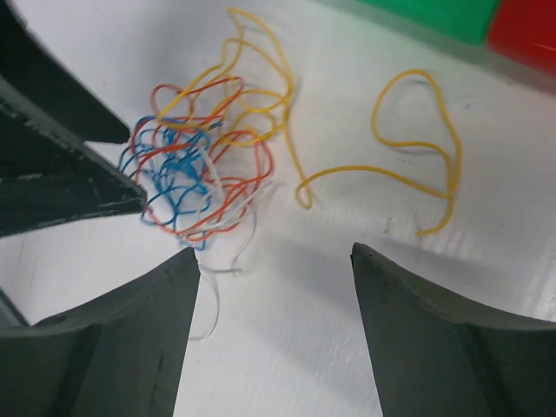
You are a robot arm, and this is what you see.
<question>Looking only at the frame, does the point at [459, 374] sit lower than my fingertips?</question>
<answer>yes</answer>
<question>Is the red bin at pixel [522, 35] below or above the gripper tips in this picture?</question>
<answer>above</answer>
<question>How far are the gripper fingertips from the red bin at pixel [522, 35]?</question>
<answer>12.3 centimetres</answer>
